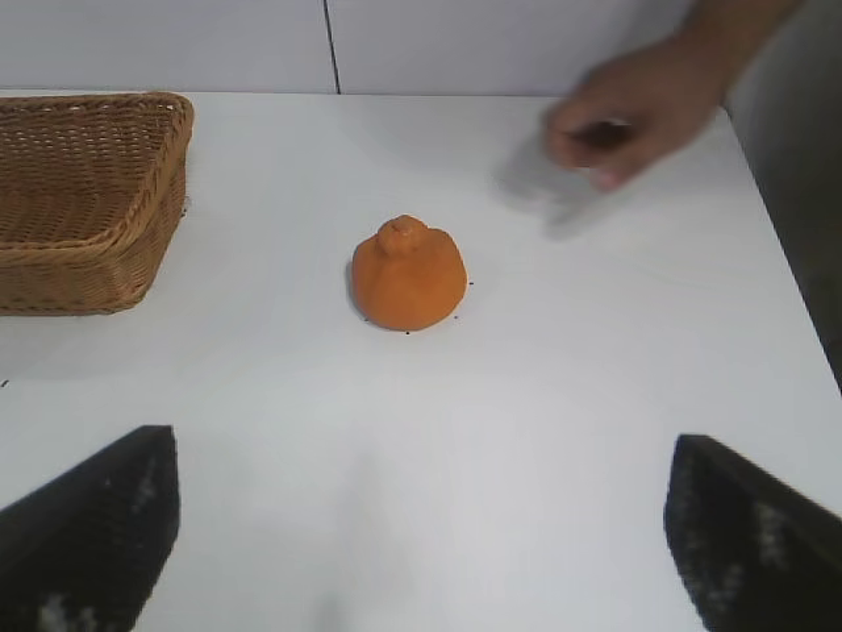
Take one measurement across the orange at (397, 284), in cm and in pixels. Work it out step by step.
Physical size ≈ 8.1 cm
Edge pixels: (362, 313), (452, 241)
Apparent size = √((452 - 362)² + (313 - 241)²) = 115 px
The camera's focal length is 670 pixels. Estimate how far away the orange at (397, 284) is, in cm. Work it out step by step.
Distance from the camera = focal length · physical size / apparent size = 670 · 8.1 / 115 = 47.2 cm
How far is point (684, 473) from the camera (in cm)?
11.6
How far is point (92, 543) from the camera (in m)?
0.092
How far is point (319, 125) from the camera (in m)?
0.668
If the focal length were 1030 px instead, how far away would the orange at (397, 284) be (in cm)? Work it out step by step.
Distance from the camera = focal length · physical size / apparent size = 1030 · 8.1 / 115 = 72.5 cm
